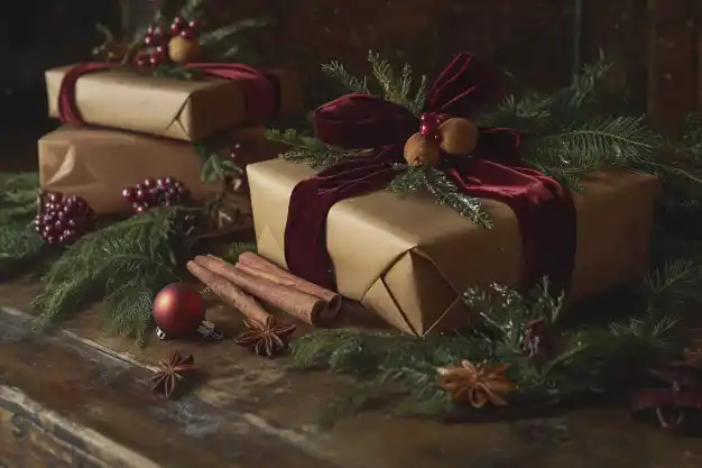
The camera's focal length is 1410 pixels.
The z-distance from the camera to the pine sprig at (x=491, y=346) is 0.731 metres.
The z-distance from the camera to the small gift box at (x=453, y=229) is 0.737 metres.
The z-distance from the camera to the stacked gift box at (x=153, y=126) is 0.948 metres.
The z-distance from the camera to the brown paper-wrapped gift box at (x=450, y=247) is 0.733 metres.
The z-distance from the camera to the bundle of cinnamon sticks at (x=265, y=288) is 0.813 metres.
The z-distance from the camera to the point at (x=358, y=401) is 0.705 metres.
